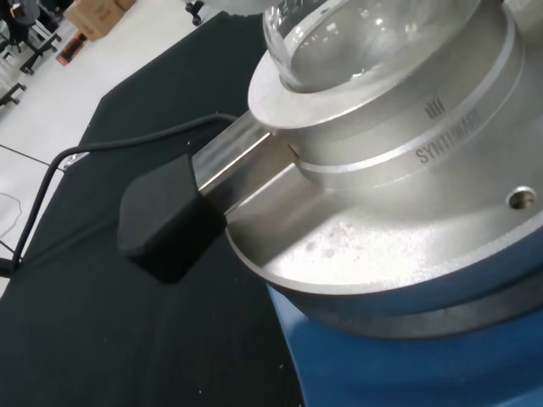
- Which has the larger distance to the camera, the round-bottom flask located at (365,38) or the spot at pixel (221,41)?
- The spot at pixel (221,41) lies farther out.
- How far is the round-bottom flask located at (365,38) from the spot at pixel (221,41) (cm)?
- Roughly 49.0 cm in a straight line.
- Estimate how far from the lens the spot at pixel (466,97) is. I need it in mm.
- Maybe 129 mm.
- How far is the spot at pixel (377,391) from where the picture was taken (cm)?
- About 14.3 cm from the camera.
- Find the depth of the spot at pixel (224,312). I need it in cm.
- About 29.8 cm.
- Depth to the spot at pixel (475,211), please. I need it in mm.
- I'd estimate 121 mm.
